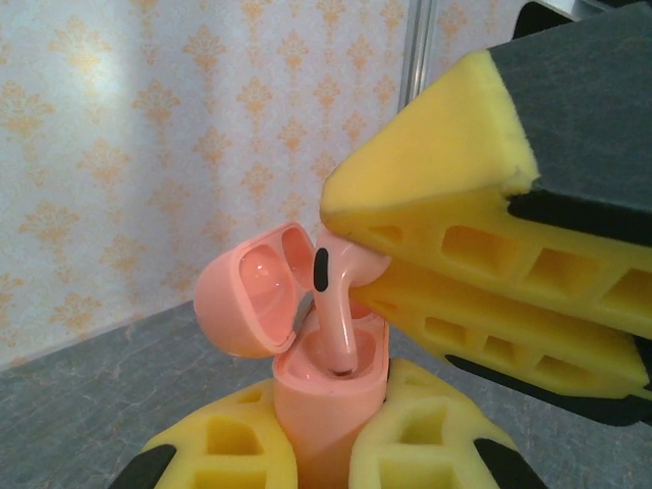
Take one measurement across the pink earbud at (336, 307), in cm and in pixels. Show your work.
Real span ~ 2.0 cm
Edges: (324, 346), (356, 244)
Apparent span = sqrt((356 - 324)**2 + (346 - 244)**2) = 107 px
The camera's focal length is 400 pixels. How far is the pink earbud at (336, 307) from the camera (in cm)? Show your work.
Distance from the camera = focal length * real span / apparent span = 400 * 2.0 / 107 = 7.5 cm
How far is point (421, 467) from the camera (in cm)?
5.6
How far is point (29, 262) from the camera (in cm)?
45.9
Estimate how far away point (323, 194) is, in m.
0.077
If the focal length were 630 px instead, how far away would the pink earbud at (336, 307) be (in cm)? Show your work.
Distance from the camera = focal length * real span / apparent span = 630 * 2.0 / 107 = 11.8 cm
